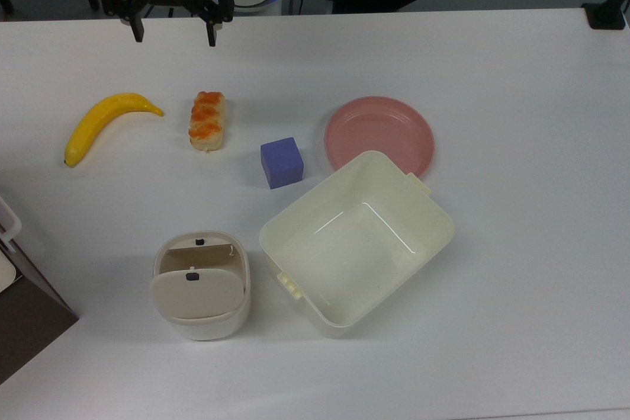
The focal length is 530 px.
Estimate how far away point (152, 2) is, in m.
0.607
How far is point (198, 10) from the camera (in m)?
0.608
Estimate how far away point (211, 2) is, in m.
0.626
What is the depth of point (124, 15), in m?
0.626
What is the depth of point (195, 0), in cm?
61.8
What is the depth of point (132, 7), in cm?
60.8
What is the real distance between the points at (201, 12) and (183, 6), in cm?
2.4
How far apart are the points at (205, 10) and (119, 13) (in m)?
0.107
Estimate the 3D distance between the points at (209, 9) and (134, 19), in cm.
9.2
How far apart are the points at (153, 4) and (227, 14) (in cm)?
8.5
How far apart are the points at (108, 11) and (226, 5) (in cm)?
14.1
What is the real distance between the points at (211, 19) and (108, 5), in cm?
12.0
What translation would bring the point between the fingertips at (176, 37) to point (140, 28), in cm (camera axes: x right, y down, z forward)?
-4.3, -0.7, -1.2
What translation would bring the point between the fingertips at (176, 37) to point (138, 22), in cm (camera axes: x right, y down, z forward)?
-4.3, -1.1, -2.1
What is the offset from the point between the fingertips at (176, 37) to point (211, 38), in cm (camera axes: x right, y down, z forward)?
4.6, 0.7, -1.8
